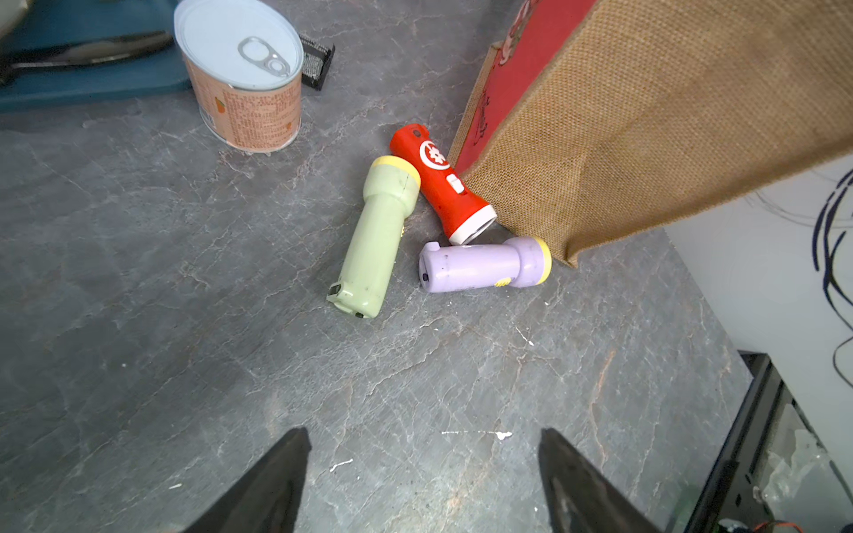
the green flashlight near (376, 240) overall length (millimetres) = 121
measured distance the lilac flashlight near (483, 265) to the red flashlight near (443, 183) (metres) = 0.078
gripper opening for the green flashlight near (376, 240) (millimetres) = 35
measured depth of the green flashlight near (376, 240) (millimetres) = 224
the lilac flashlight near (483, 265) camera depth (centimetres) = 25.6
